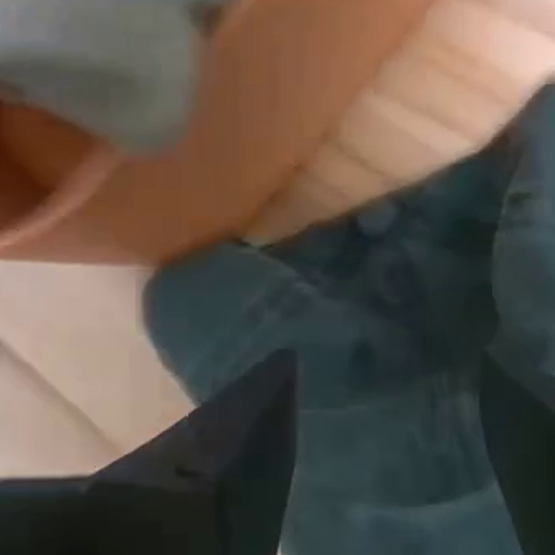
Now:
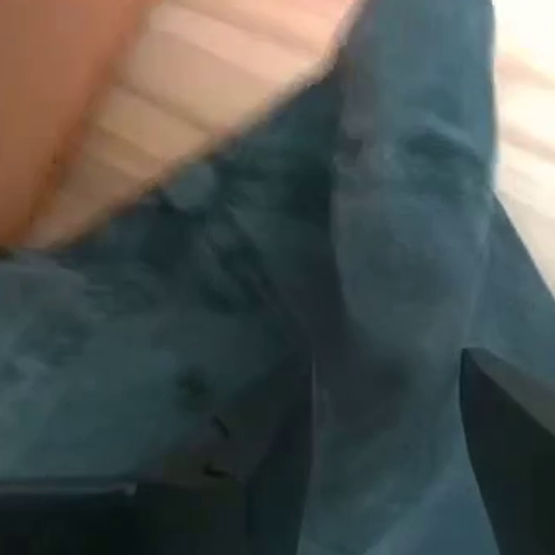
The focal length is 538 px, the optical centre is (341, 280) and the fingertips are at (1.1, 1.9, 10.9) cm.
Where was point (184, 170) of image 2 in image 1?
[372, 206]
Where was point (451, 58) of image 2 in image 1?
out of view
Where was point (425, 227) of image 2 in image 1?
out of view
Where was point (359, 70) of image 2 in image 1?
[530, 146]
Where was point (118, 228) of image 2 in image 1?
[316, 241]
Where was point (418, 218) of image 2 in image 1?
out of view
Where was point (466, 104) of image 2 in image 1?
out of view
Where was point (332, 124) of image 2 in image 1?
[486, 185]
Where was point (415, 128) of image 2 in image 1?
out of view
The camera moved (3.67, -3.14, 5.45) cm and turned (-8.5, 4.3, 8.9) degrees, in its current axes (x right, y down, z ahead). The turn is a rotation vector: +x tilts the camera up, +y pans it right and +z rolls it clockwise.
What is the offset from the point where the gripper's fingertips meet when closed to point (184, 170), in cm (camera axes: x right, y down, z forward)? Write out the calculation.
Match in image 1: (372, 206)
Lens distortion: small
Without the rotation = (372, 206) rotated by (8.5, -4.3, -8.9) degrees = (313, 122)
Disparity in x = 313 - 184 = 129 px
Pixels from centre = 313 - 341 = -28 px
Depth = (focal length · move right - pixels from centre · move ahead) / disparity = (538 · 3.67 - (-28) · 5.45) / 129 = (1974.46 - (-152.6)) / 129 = 2127.06 / 129 = 16.5 cm
Right of the camera = (x - centre x) · depth / focal length = (184 - 341) · 16.5 / 538 = -4.8 cm
Down from the camera = (y - centre y) · depth / focal length = (170 - 280) · 16.5 / 538 = -3.4 cm
From the fingertips = (right, down, depth) - fingertips = (-4.8, -3.4, 16.5) - (1.1, 1.9, 10.9) = (-5.9, -5.3, 5.6) cm
Would the fingertips close on that exact spot? no
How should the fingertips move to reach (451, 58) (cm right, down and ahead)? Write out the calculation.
Match in image 1: out of view, so can't triangulate
Estimated depth ≈ 11.8 cm
Right of the camera = (x - centre x) · depth / focal length = (451 - 341) · 11.8 / 538 = 2.4 cm
Down from the camera = (y - centre y) · depth / focal length = (58 - 280) · 11.8 / 538 = -4.9 cm
From the fingertips = (right, down, depth) - fingertips = (2.4, -4.9, 11.8) - (1.1, 1.9, 10.9) = (1.3, -6.8, 0.9) cm
Would the fingertips close on that exact spot? no
